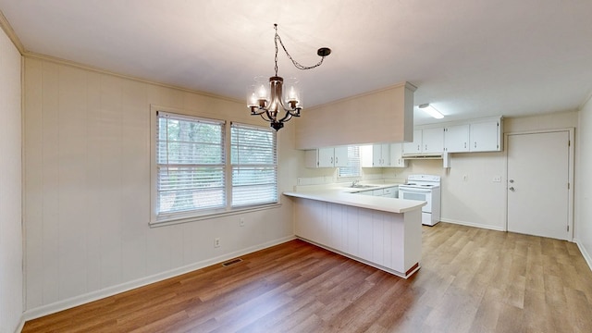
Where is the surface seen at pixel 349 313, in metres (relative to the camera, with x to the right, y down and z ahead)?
(0.51, 1.39, 2.23)

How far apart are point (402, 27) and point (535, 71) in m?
1.89

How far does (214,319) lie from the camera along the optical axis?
2.16 m

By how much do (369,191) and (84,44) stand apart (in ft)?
15.4

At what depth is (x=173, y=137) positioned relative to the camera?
9.82 ft

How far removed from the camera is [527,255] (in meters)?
3.57

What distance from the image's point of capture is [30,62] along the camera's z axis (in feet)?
7.07

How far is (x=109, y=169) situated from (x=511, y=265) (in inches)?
207

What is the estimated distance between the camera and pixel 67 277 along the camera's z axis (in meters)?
2.33

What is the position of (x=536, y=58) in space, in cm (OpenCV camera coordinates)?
(221, -99, 216)

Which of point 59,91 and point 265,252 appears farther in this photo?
point 265,252

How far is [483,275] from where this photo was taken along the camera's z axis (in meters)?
2.96

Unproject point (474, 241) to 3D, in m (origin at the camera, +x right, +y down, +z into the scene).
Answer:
(3.18, 1.35, 4.19)

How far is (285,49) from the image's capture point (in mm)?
2027

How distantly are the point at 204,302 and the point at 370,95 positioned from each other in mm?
3150

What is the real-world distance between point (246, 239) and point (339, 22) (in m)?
3.15

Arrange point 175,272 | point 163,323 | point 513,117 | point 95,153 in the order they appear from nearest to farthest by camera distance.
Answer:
1. point 163,323
2. point 95,153
3. point 175,272
4. point 513,117

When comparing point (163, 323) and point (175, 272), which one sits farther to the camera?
point (175, 272)

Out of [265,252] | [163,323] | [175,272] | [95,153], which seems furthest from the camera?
[265,252]

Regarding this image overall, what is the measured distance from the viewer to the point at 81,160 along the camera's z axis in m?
2.41

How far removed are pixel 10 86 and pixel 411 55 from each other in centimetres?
334

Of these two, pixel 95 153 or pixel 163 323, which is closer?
pixel 163 323

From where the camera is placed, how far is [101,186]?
8.25ft
